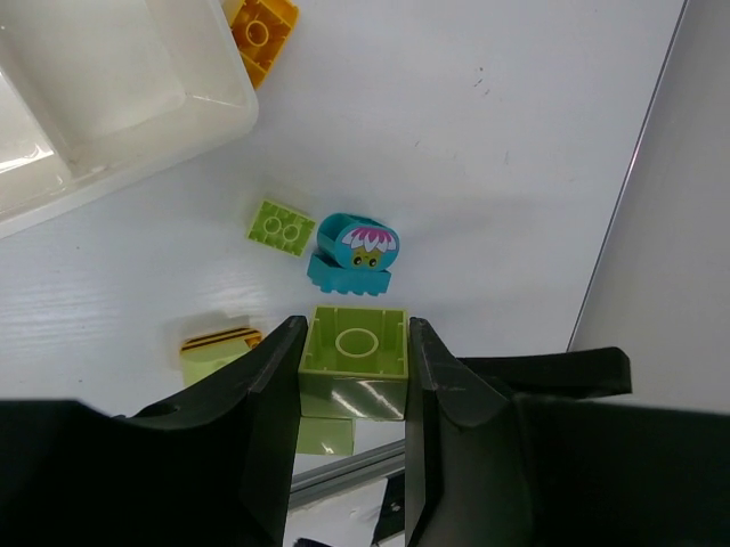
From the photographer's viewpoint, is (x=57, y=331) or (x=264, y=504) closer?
(x=264, y=504)

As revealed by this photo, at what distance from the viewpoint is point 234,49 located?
0.201 m

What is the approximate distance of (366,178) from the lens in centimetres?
37.3

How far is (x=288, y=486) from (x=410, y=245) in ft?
1.074

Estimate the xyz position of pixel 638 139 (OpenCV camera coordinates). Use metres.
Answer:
(0.345, -0.175, 0.560)

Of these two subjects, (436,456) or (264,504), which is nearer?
(436,456)

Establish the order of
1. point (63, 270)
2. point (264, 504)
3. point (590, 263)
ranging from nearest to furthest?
point (264, 504) < point (63, 270) < point (590, 263)

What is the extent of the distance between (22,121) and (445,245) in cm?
34.3

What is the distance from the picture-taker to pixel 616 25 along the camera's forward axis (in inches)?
18.19

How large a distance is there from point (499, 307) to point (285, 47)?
0.372 m

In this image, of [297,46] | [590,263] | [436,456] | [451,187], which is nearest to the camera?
[436,456]

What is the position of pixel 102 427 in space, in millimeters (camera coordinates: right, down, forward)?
(-24, 14, 41)

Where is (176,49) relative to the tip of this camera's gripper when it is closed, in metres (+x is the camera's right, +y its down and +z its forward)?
(-0.102, -0.147, 0.104)

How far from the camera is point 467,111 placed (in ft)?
1.315

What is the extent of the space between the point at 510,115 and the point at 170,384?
0.388m

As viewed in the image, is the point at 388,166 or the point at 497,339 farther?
the point at 497,339

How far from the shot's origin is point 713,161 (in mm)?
556

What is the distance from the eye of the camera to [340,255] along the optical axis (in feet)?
1.152

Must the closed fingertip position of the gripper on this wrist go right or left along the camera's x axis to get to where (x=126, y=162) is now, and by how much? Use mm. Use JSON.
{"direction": "left", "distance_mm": 108}

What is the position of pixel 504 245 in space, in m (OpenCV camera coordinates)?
(0.156, -0.036, 0.500)

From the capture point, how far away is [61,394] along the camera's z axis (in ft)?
1.015

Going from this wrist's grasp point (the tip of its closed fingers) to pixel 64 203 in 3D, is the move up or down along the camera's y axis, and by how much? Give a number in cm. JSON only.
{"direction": "up", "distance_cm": 4.8}

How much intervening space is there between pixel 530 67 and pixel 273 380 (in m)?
0.433

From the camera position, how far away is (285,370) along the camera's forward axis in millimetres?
108

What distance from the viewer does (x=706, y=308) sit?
1.885 ft

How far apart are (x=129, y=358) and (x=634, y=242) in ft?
2.146

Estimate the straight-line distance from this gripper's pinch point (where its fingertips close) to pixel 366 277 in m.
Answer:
0.225
